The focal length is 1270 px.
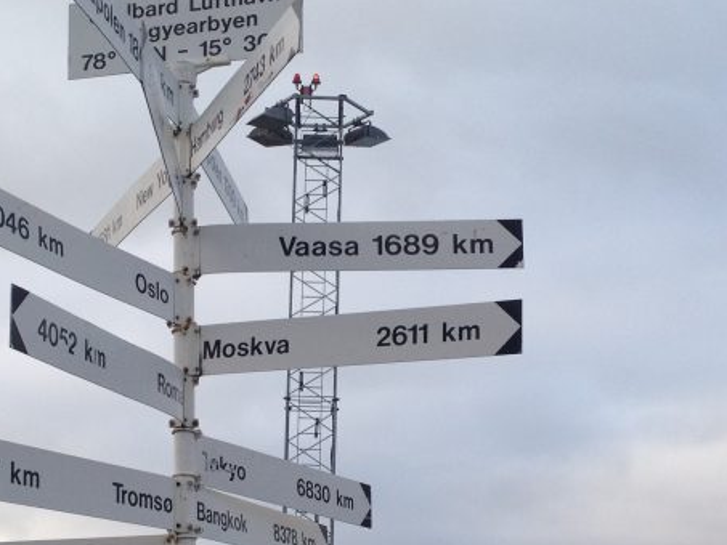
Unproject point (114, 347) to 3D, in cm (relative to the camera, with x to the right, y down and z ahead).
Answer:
(-107, 32, 543)

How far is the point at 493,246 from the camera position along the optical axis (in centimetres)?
631

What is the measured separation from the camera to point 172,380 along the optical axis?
5.74 meters

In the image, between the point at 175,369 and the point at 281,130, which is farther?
the point at 281,130

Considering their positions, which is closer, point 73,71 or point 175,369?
point 175,369

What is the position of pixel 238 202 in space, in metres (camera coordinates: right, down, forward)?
(-0.71, -0.39, 7.25)

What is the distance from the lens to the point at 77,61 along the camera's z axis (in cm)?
700

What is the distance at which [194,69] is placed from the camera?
6.77 m

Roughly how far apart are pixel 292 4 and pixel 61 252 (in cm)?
187

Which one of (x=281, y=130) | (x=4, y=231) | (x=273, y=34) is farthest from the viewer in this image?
(x=281, y=130)

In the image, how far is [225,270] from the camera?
238 inches

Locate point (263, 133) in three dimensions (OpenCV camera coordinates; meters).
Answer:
(-1.61, -2.21, 20.72)

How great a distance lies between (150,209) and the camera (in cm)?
662

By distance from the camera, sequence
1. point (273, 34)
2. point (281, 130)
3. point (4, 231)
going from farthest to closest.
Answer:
point (281, 130) > point (273, 34) > point (4, 231)

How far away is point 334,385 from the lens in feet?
63.2

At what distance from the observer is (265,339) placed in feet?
19.5

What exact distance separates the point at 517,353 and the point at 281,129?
1488 centimetres

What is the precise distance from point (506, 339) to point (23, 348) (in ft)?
7.35

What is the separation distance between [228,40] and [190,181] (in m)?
0.99

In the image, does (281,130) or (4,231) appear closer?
(4,231)

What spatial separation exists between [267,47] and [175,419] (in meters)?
1.86

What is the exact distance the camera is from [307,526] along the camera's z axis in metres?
6.40

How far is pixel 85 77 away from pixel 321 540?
2.81 m
